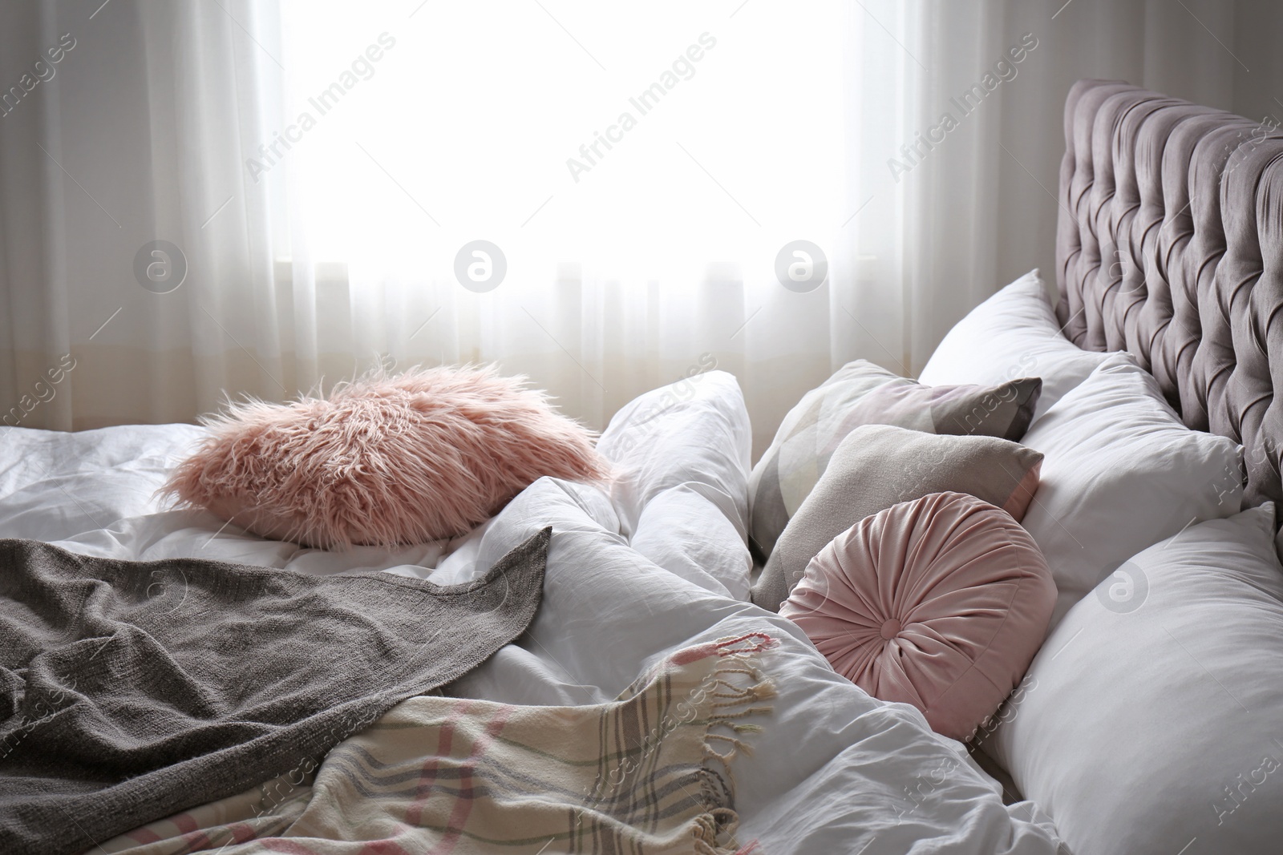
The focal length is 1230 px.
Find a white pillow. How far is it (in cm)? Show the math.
Pixel: (1122, 476)
Edge pixels: (1052, 624), (1173, 412)
Apparent span = √((1173 − 1052)² + (624 − 412)²) = 244 px
True span ≈ 31.3 cm
Depth = focal length × true span ÷ apparent span = 1230 × 31.3 ÷ 244 = 157.8 cm
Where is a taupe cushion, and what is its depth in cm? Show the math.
Pixel: (889, 483)
Edge pixels: (754, 586), (1033, 450)
Apparent span = √((1033 − 754)² + (586 − 450)²) = 310 px
True span ≈ 44.4 cm
Depth = focal length × true span ÷ apparent span = 1230 × 44.4 ÷ 310 = 176.2 cm
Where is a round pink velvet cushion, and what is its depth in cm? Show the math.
Pixel: (929, 608)
Edge pixels: (791, 595), (1050, 618)
Apparent span = √((1050 − 791)² + (618 − 595)²) = 260 px
True span ≈ 32.3 cm
Depth = focal length × true span ÷ apparent span = 1230 × 32.3 ÷ 260 = 152.8 cm
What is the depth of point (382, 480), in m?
2.03
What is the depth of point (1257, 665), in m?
1.24
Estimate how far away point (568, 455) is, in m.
2.16
